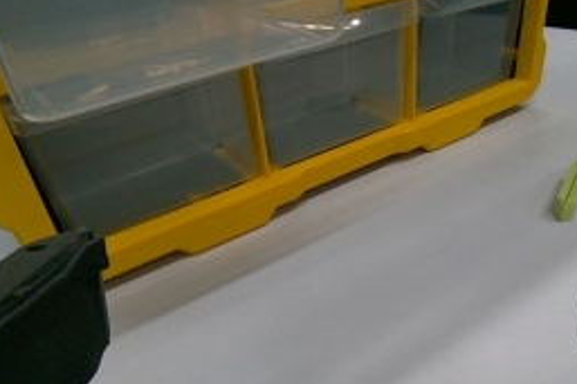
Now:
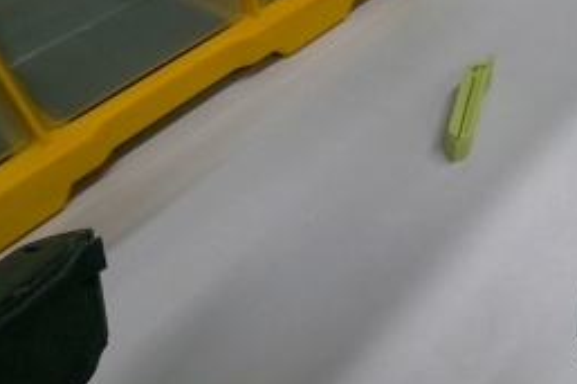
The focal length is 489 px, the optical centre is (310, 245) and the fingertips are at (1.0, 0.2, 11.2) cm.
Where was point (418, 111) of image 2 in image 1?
[532, 190]
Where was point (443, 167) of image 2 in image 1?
[551, 224]
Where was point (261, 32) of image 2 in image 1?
[415, 130]
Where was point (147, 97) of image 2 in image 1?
[334, 160]
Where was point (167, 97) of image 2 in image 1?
[346, 163]
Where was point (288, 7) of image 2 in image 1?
[435, 117]
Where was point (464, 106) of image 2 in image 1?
[570, 184]
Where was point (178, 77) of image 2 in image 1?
[356, 151]
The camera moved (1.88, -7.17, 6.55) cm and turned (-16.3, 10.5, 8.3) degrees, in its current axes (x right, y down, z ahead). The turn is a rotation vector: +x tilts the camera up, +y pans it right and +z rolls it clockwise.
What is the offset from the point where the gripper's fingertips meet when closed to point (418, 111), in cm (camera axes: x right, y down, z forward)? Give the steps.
Match in image 1: (532, 190)
Lens distortion: small
Without the rotation = (532, 190) rotated by (16.3, -10.5, -8.3) degrees = (424, 22)
Disparity in y = 22 − 111 = -89 px
Pixels from centre = 22 − 245 = -223 px
Depth = (focal length × move down − pixels from centre × move ahead) / disparity = (489 × (-7.17) − (-223) × 6.55) / (-89) = (-3506.13 − (-1460.65)) / (-89) = -2045.48 / (-89) = 23.0 cm
Right of the camera = (x − centre x) × depth / focal length = (418 − 310) × 23.0 / 489 = 5.1 cm
Down from the camera = (y − centre y) × depth / focal length = (111 − 245) × 23.0 / 489 = -6.3 cm
From the fingertips = (right, down, depth) − fingertips = (5.1, -6.3, 23.0) − (1.0, 0.2, 11.2) = (4.1, -6.5, 11.8) cm
Would the fingertips close on that exact spot? no
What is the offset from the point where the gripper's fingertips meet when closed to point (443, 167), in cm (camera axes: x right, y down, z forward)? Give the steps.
Match in image 1: (551, 224)
Lens distortion: small
Without the rotation = (551, 224) rotated by (16.3, -10.5, -8.3) degrees = (443, 57)
Disparity in y = 57 − 167 = -110 px
Pixels from centre = 57 − 245 = -188 px
Depth = (focal length × move down − pixels from centre × move ahead) / disparity = (489 × (-7.17) − (-188) × 6.55) / (-110) = (-3506.13 − (-1231.4)) / (-110) = -2274.73 / (-110) = 20.7 cm
Right of the camera = (x − centre x) × depth / focal length = (443 − 310) × 20.7 / 489 = 5.6 cm
Down from the camera = (y − centre y) × depth / focal length = (167 − 245) × 20.7 / 489 = -3.3 cm
From the fingertips = (right, down, depth) − fingertips = (5.6, -3.3, 20.7) − (1.0, 0.2, 11.2) = (4.6, -3.5, 9.5) cm
Would the fingertips close on that exact spot? no
